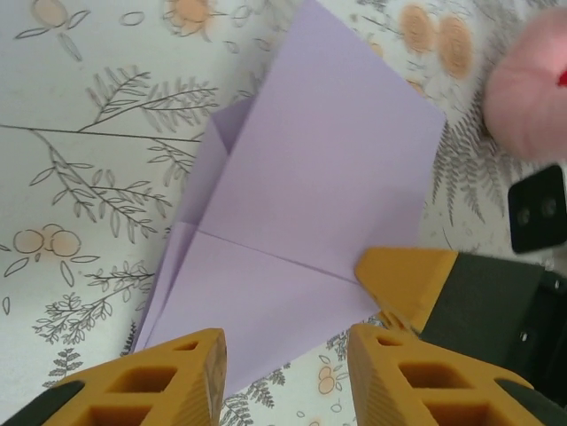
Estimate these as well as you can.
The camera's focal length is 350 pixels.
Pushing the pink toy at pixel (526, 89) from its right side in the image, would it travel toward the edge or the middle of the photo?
the middle
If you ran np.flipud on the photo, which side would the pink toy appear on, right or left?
right
